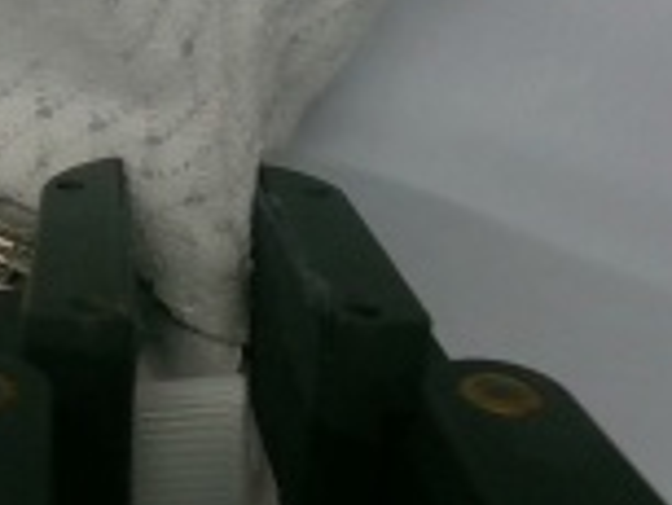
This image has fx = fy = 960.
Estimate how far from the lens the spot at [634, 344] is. roughly 11.9 cm
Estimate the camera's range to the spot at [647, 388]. roughly 12.0 cm
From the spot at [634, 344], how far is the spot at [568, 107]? roughly 2.8 cm
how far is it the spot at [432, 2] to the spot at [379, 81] roughly 1.3 cm
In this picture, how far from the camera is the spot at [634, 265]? roughly 11.9 cm
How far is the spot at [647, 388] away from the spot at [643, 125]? roughly 3.0 cm
